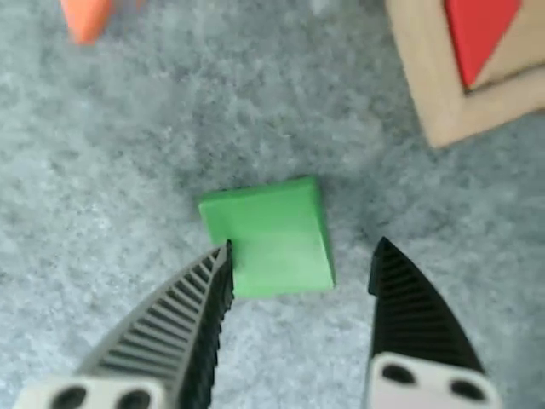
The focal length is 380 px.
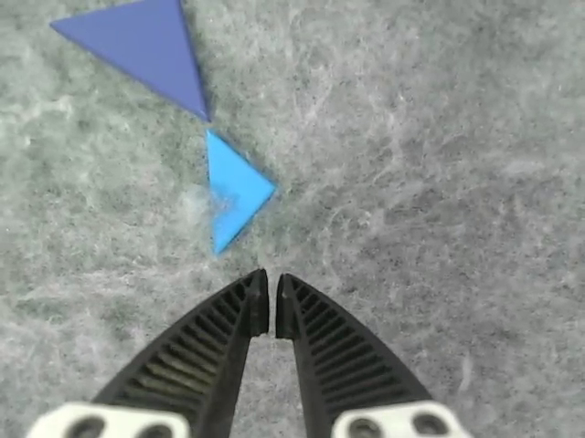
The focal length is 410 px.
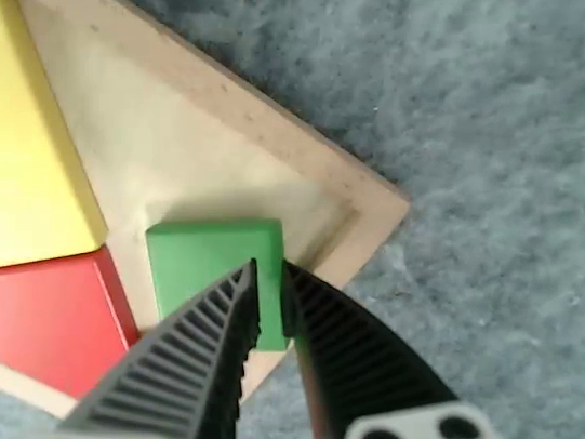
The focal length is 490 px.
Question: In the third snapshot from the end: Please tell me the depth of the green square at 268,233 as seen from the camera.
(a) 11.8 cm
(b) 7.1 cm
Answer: (a)

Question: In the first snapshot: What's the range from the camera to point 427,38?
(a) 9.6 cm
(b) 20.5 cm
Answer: (a)

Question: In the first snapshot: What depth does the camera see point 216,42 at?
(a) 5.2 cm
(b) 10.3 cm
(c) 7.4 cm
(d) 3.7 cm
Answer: (b)

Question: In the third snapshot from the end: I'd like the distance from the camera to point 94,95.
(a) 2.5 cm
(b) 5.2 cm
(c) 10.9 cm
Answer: (c)

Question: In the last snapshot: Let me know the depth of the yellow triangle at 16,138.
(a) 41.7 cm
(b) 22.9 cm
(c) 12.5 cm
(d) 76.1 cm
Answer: (c)

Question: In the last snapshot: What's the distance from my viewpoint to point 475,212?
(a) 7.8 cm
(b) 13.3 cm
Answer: (b)

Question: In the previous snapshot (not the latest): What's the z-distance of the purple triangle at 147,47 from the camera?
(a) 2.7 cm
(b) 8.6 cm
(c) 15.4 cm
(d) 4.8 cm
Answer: (c)

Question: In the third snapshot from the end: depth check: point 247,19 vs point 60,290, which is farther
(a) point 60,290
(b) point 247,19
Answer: (a)

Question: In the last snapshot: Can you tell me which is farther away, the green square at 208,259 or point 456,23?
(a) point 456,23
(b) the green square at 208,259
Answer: (b)

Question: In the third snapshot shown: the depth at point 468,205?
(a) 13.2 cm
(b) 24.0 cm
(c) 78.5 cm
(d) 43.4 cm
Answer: (a)

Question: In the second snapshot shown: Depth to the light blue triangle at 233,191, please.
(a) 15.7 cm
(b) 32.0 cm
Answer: (a)

